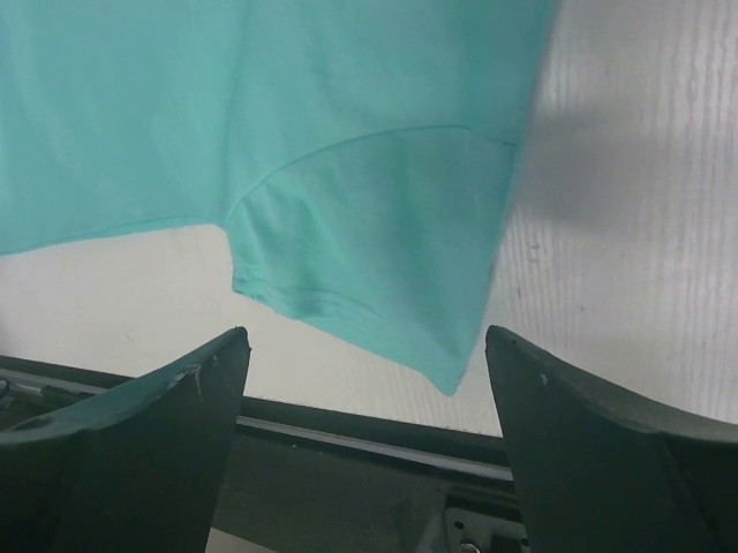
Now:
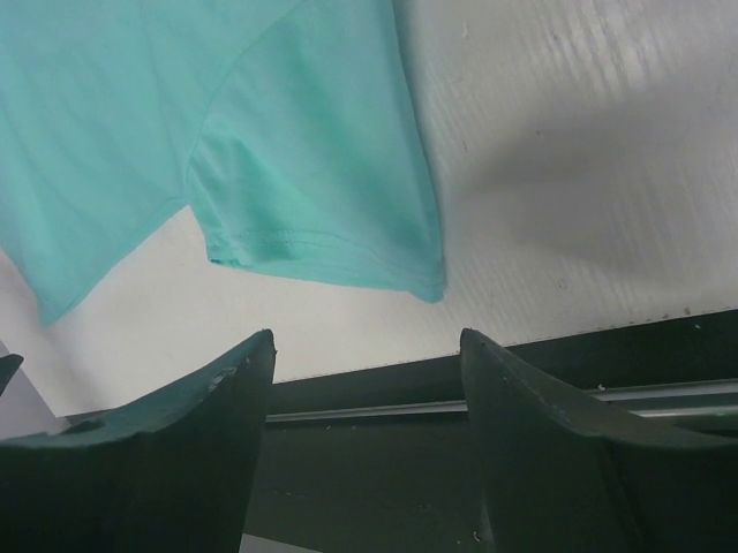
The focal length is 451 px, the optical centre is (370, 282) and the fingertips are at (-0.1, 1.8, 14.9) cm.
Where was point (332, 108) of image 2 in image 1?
[420, 227]
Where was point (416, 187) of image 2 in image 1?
[471, 313]
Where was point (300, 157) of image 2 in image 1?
[369, 247]
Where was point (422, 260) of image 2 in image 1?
[453, 364]
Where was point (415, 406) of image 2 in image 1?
[386, 449]
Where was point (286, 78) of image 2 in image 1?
[384, 183]
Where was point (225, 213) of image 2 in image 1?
[271, 261]
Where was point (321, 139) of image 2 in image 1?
[397, 244]
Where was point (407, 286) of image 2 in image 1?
[426, 372]
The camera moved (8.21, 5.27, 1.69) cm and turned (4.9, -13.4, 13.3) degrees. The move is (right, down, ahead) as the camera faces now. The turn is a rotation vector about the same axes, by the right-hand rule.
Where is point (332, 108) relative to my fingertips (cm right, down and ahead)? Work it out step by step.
Same point in image 1: (420, 227)
Lens distortion: small
With the camera's turn undone = (420, 227) rotated by (-4.9, 13.4, -13.3) degrees = (519, 241)
Disparity in x = 519 − 332 = 187 px
Pixels from centre = 519 − 370 = 149 px
Depth = (focal length × move right − pixels from centre × move ahead) / disparity = (451 × 8.21 − 149 × 1.69) / 187 = (3702.71 − 251.81) / 187 = 3450.9 / 187 = 18.5 cm
Right of the camera = (x − centre x) × depth / focal length = (332 − 370) × 18.5 / 451 = -1.6 cm
Down from the camera = (y − centre y) × depth / focal length = (108 − 282) × 18.5 / 451 = -7.1 cm
From the fingertips = (right, down, depth) − fingertips = (-1.6, -7.1, 18.5) − (-0.1, 1.8, 14.9) = (-1.5, -8.9, 3.6) cm
Would the fingertips close on that exact spot? no
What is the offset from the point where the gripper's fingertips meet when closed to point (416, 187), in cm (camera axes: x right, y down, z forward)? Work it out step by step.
Same point in image 1: (471, 313)
Lens distortion: small
With the camera's turn undone = (471, 313) rotated by (-4.9, 13.4, -13.3) degrees = (600, 317)
Disparity in x = 600 − 416 = 184 px
Pixels from centre = 600 − 370 = 230 px
Depth = (focal length × move right − pixels from centre × move ahead) / disparity = (451 × 8.21 − 230 × 1.69) / 184 = (3702.71 − 388.7) / 184 = 3314.01 / 184 = 18.0 cm
Right of the camera = (x − centre x) × depth / focal length = (416 − 370) × 18.0 / 451 = 1.8 cm
Down from the camera = (y − centre y) × depth / focal length = (187 − 282) × 18.0 / 451 = -3.8 cm
From the fingertips = (right, down, depth) − fingertips = (1.8, -3.8, 18.0) − (-0.1, 1.8, 14.9) = (1.9, -5.6, 3.1) cm
Would the fingertips close on that exact spot? no
